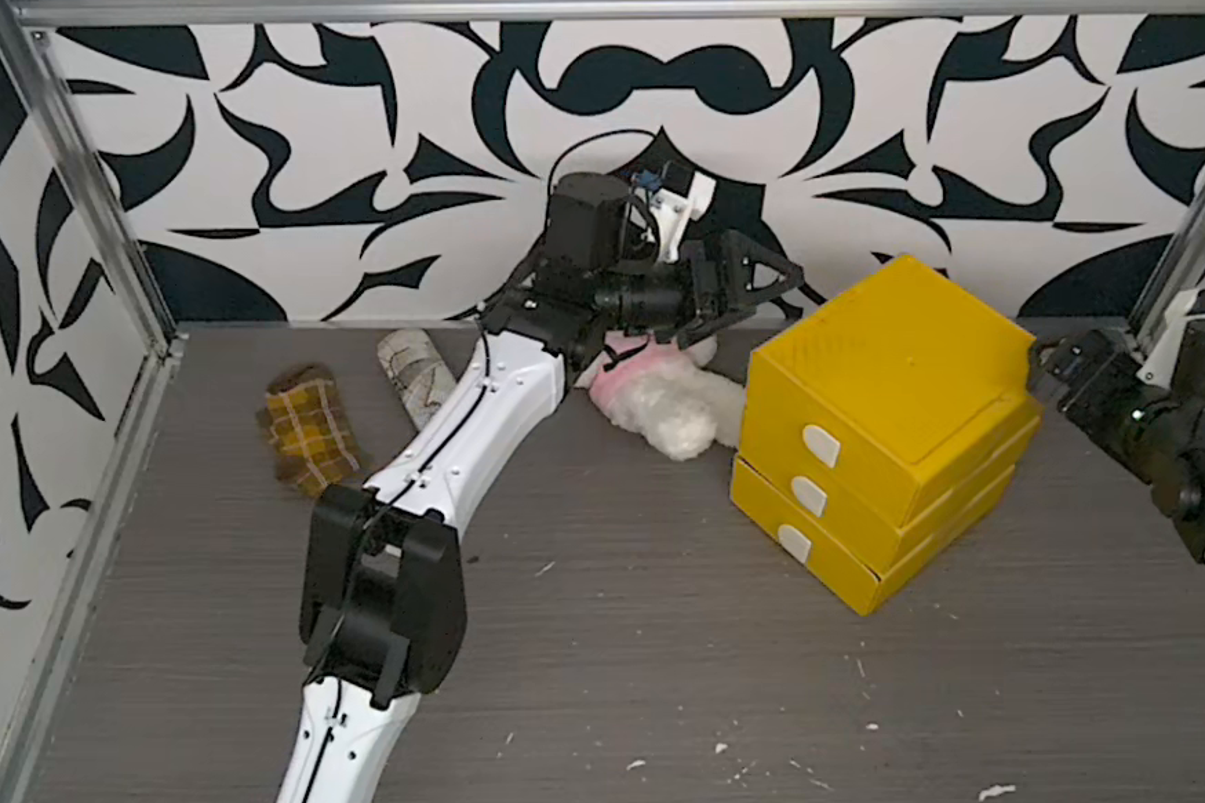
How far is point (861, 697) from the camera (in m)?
0.941
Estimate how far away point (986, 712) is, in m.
0.933
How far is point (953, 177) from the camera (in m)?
1.128
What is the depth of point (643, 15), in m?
0.982
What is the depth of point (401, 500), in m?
0.649
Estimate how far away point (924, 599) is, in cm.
100.8
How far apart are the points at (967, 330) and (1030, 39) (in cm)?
30.9
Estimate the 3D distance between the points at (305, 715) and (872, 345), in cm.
55.4
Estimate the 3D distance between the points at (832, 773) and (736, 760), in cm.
8.1
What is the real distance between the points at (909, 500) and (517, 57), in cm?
56.1
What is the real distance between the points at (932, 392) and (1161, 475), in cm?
22.8
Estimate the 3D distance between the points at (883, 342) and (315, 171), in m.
0.622
